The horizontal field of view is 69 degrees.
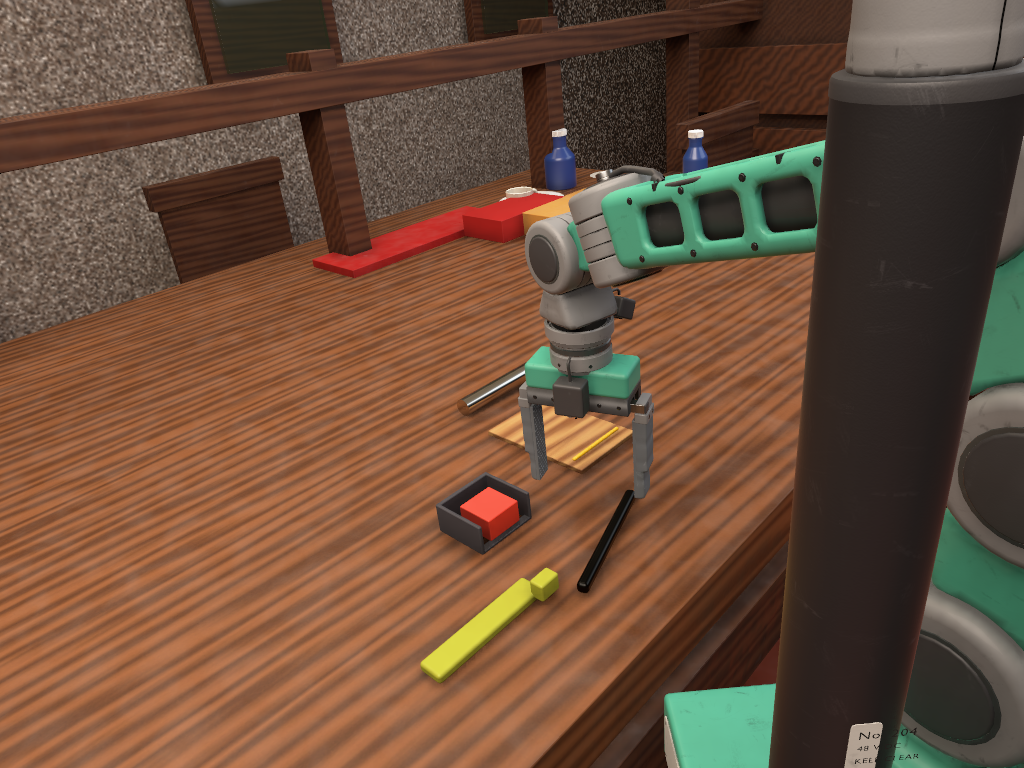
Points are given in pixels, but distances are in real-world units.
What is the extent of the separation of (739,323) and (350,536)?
0.811 meters

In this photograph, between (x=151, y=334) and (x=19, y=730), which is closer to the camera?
(x=19, y=730)

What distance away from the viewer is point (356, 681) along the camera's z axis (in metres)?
0.721

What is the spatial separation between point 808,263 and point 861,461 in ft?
4.818

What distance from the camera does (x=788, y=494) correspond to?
0.910 metres

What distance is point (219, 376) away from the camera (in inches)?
54.40

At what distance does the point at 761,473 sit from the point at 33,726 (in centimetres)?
83.7

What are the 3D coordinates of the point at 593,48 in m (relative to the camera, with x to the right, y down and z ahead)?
(0.257, -1.058, 2.355)

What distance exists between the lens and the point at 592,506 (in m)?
0.926

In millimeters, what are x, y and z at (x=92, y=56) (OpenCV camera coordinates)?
(-1359, -1061, 2420)

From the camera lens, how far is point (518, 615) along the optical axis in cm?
77.3

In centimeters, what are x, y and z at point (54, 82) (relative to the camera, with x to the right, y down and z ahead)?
(-144.7, -95.4, 236.3)

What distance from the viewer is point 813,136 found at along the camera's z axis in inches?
119.89

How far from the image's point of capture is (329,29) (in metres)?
2.912

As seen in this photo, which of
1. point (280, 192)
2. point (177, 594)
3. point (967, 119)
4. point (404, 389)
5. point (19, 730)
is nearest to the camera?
point (967, 119)

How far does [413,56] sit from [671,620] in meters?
1.602

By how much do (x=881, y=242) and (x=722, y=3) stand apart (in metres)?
3.047

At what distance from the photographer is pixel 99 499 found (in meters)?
1.052

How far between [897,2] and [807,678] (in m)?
0.248

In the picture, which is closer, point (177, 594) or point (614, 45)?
point (177, 594)

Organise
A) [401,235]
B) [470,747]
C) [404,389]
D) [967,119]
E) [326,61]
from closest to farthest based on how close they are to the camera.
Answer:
1. [967,119]
2. [470,747]
3. [404,389]
4. [326,61]
5. [401,235]

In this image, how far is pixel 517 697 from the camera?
0.686 meters

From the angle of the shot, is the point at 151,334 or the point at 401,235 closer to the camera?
the point at 151,334
